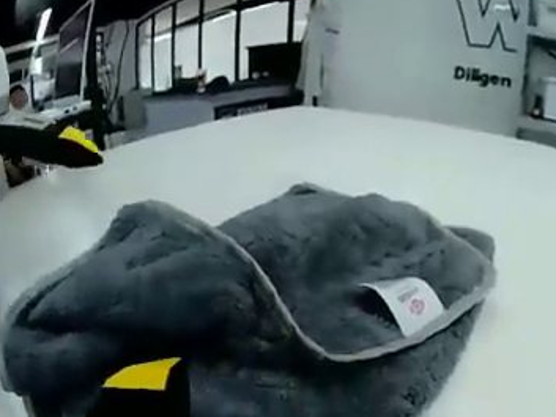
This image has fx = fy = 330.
Which has the larger distance to the camera, pixel [126, 74] or pixel [166, 195]? -> pixel [126, 74]
Tell me the distance from the camera to pixel [432, 59]. -> 224.4 cm
Check whether the distance from the camera to pixel [148, 383] exceeds 20 cm. -> no
Camera distance of pixel [404, 394]? -> 13.5 cm
In this picture, how far from the camera is pixel [232, 76]? -> 463.5 cm
